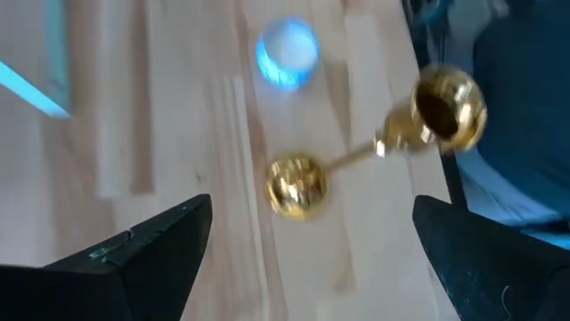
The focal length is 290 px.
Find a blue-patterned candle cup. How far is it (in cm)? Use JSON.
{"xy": [288, 50], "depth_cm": 29.3}
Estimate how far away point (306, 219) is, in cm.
28.3
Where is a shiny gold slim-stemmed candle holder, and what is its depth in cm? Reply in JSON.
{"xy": [440, 119], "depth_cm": 11.5}
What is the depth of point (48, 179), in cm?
23.1
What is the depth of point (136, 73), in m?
0.273
